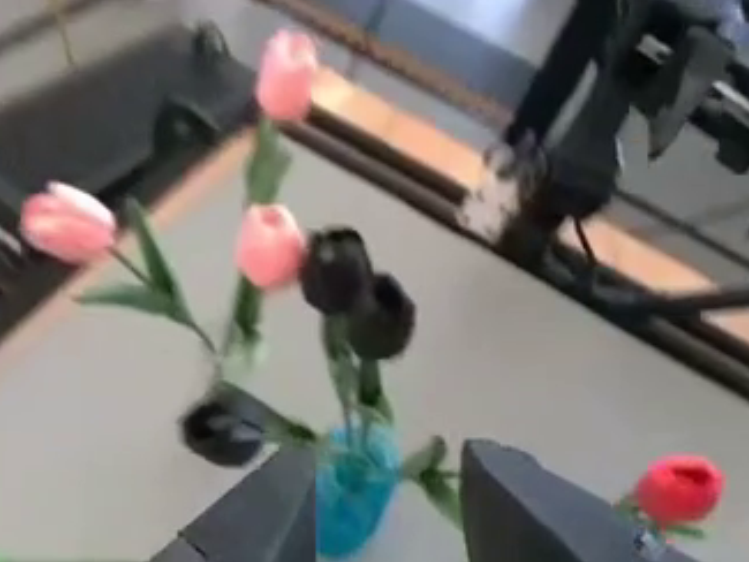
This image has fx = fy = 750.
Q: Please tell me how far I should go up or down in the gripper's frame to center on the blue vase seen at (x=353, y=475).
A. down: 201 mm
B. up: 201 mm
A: A
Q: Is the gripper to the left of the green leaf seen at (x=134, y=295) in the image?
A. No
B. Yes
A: A
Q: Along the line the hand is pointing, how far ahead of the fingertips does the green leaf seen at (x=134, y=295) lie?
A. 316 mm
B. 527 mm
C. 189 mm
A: A
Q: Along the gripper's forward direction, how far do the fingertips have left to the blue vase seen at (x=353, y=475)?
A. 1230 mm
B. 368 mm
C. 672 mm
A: B
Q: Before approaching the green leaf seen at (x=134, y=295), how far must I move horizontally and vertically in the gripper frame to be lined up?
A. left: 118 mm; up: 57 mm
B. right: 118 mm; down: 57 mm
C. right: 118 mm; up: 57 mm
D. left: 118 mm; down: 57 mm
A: D
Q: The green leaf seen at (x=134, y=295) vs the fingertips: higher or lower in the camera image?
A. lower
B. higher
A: B
